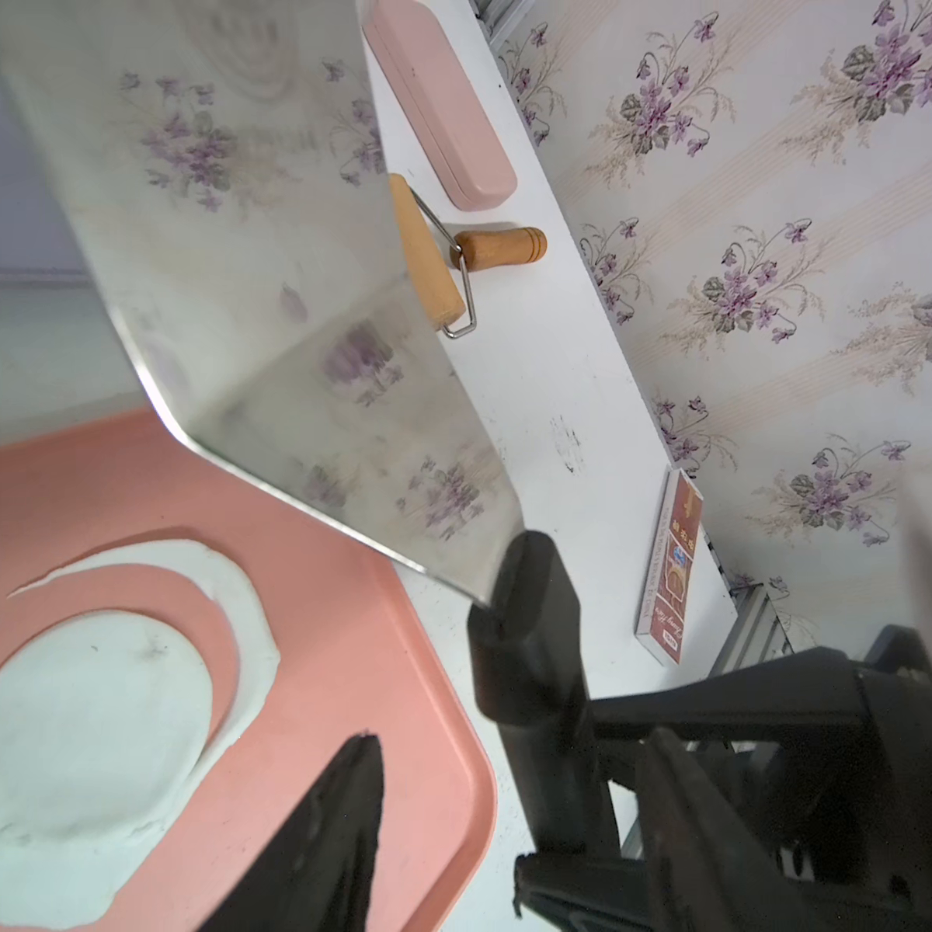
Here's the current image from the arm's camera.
> With x increasing rightward in the image, would sorting the list [the round dumpling wrapper located at (86, 720), the dough located at (249, 638)] by ascending x leave it unchanged?
yes
> Putting the round dumpling wrapper located at (86, 720) into the spot the dough located at (249, 638) currently occupies means moving it which way in the image, left or right?
right
